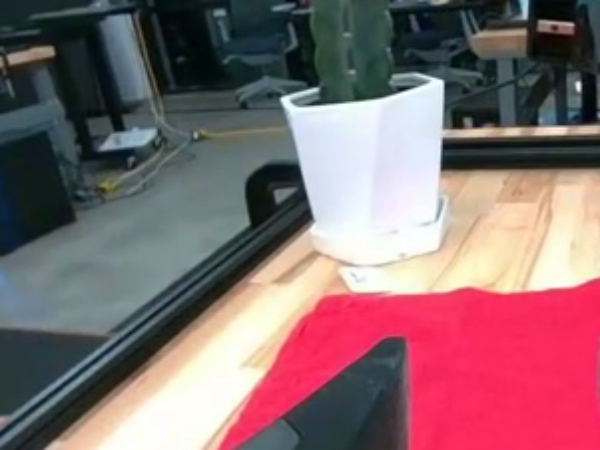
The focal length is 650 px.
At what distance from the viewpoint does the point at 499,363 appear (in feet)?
1.257

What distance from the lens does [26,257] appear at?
3233 mm

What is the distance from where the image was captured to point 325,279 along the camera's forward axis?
21.65 inches

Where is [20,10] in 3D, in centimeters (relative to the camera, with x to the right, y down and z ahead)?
(-144.7, -114.1, 387.4)

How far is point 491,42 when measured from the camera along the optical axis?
2000 mm

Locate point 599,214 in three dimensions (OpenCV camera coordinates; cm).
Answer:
(28.3, -1.1, 57.4)

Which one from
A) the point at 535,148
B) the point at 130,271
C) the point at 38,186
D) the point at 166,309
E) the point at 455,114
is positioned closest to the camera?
the point at 166,309

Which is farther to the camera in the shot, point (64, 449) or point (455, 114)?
point (455, 114)

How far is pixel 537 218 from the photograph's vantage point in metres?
0.590

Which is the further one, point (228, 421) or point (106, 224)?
point (106, 224)

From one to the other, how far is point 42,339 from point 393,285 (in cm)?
213.2

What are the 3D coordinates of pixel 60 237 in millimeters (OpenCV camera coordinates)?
(-1111, 67, 3398)

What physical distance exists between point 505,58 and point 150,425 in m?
1.820

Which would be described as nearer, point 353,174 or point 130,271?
point 353,174

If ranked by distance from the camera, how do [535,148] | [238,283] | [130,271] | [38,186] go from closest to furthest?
[238,283], [535,148], [130,271], [38,186]

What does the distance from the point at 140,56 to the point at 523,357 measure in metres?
4.847

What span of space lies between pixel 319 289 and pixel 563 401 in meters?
0.240

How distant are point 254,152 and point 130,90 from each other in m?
1.142

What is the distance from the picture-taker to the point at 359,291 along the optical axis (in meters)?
0.513

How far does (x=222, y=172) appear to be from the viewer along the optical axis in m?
4.046

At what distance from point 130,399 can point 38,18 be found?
3.812 meters

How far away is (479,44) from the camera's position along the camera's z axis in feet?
6.609

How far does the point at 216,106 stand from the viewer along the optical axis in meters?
5.457
